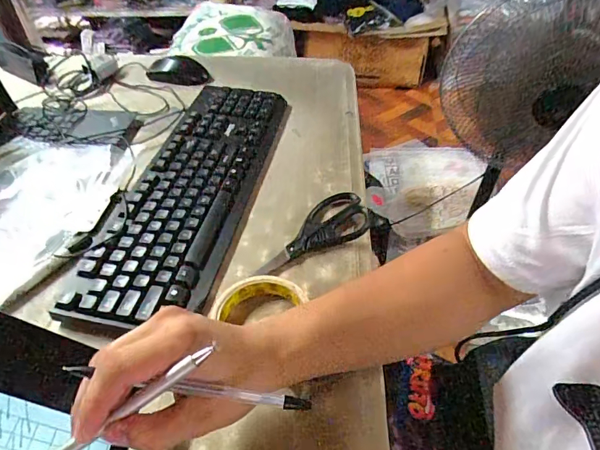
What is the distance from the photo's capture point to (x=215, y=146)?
1.833ft

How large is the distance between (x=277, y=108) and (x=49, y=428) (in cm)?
51.5

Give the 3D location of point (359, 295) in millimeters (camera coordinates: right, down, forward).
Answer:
(46, 56, 334)

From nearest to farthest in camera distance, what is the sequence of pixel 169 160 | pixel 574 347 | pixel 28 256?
pixel 574 347
pixel 28 256
pixel 169 160

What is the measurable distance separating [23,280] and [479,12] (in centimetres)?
242.8

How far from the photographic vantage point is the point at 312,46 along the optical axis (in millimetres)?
2226

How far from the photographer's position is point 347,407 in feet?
1.079

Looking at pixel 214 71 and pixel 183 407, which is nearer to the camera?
pixel 183 407

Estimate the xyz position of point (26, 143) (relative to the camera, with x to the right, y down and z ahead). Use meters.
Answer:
(-0.394, -0.117, 0.575)

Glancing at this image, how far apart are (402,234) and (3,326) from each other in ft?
4.212

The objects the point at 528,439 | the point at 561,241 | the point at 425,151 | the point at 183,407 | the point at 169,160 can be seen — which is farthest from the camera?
the point at 425,151

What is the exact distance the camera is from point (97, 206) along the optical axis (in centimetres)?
50.1

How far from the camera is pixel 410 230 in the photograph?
1.431 meters

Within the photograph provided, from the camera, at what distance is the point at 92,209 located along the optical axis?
49.4cm

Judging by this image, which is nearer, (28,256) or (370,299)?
(370,299)

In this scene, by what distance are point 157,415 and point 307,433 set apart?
0.128 meters

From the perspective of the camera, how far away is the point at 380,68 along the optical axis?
240.8cm

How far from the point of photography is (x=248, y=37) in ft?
3.581

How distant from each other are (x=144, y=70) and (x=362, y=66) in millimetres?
1811

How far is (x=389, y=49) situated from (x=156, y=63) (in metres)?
1.896

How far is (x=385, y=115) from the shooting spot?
2.527 m

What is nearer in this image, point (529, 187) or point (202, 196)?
point (529, 187)

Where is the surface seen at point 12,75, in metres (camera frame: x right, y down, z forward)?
(-0.561, -0.292, 0.777)
